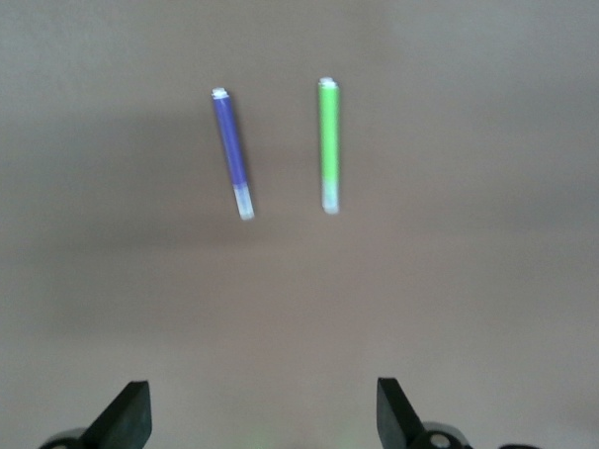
[request] Measuring how far the green pen near (329, 146) is from the purple-blue pen near (231, 152), with the tape's end hooked on the green pen near (329, 146), which way does the tape run across the photo: right or left?
Options: right | left
[reply] left
[request] Which way, rightward or leftward in the camera's view, must the purple-blue pen near (231, 152) be slid to knock into the green pen near (329, 146)?
Options: rightward | leftward
[reply] rightward
